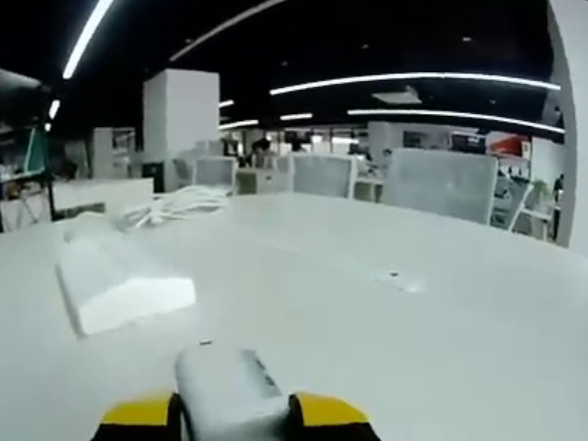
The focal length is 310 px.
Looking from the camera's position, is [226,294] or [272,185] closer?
[226,294]

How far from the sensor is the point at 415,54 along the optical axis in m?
3.429

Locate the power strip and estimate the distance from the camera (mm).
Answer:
[120, 281], 182 mm

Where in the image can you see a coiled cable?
[165, 207]

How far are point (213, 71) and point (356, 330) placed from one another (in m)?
5.468

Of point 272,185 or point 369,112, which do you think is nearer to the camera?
point 272,185

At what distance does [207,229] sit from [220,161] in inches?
107.10

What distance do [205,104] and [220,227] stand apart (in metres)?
4.694

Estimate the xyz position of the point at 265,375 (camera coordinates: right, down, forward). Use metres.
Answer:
(-0.009, 0.057, 0.103)

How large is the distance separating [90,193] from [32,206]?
443 millimetres

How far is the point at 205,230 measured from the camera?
48.5 centimetres

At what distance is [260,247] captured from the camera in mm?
397

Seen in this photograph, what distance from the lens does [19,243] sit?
1.297ft

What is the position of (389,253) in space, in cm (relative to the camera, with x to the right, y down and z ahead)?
(12.9, 4.1, 39.5)

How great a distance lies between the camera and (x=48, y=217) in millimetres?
1532

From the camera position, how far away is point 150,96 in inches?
171.77

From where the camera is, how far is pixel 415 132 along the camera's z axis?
414.1 cm

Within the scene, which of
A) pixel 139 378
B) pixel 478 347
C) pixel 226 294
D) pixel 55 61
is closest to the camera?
pixel 139 378

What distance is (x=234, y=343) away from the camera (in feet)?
0.572

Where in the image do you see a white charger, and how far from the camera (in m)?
[226, 389], 0.090 m
